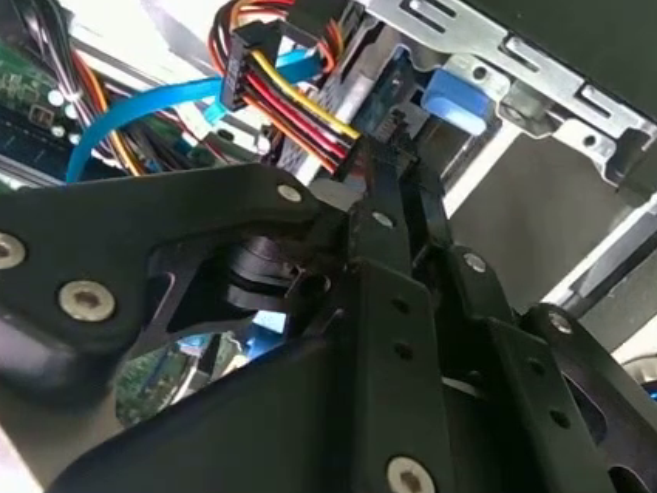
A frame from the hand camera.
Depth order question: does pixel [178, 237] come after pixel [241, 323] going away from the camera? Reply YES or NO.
NO
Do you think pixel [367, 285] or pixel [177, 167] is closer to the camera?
I'd say pixel [367, 285].
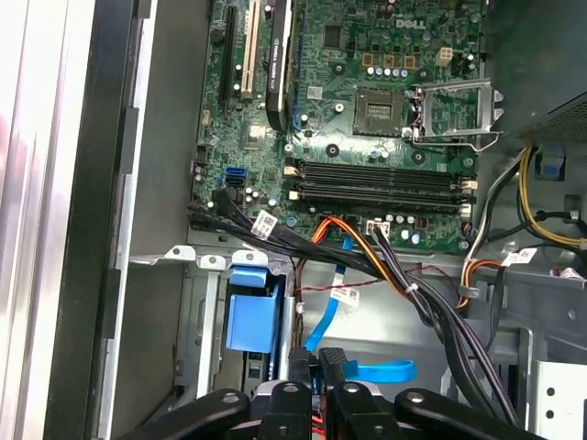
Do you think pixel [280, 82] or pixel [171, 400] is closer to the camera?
I'd say pixel [280, 82].
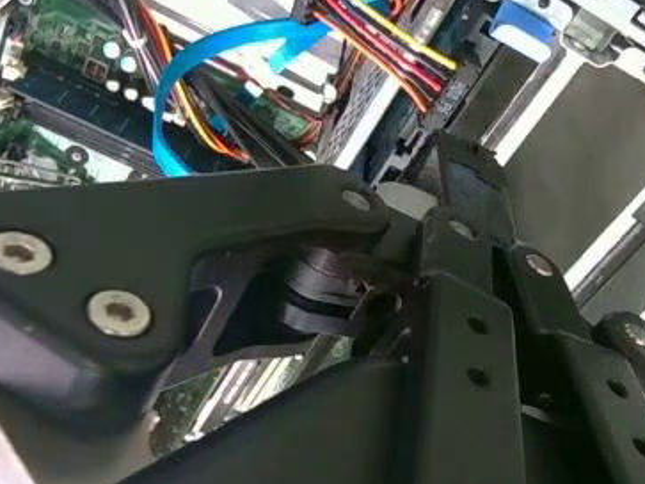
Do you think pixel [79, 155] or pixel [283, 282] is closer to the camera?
I'd say pixel [283, 282].
